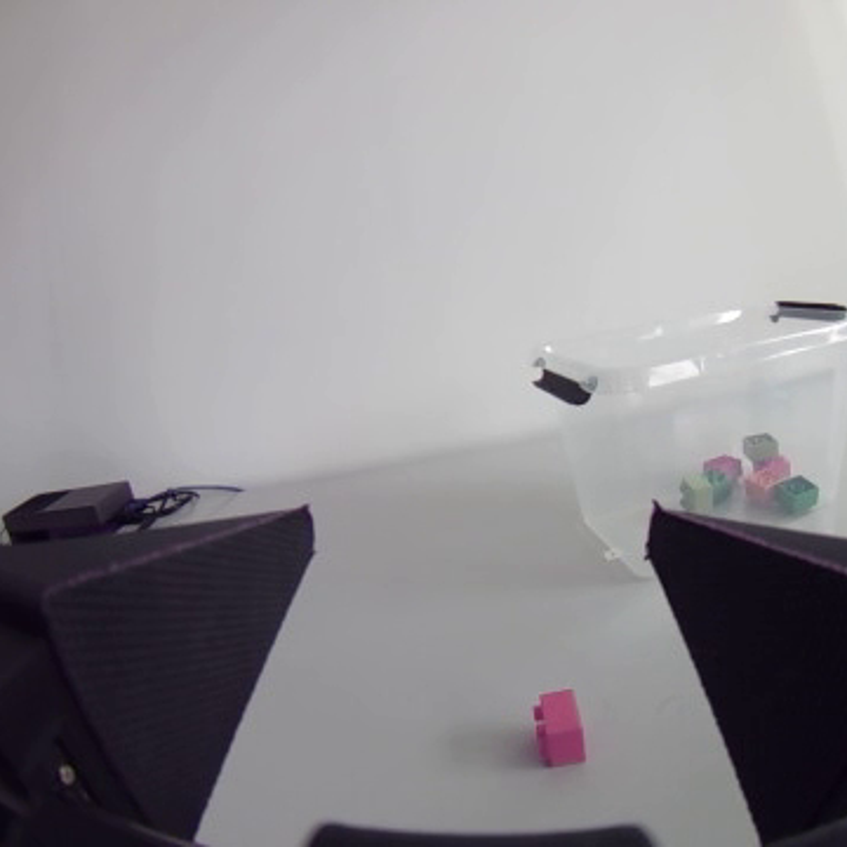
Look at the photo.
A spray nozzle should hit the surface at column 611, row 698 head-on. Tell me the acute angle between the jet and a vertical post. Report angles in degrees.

about 0°

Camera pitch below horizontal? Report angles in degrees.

about 14°

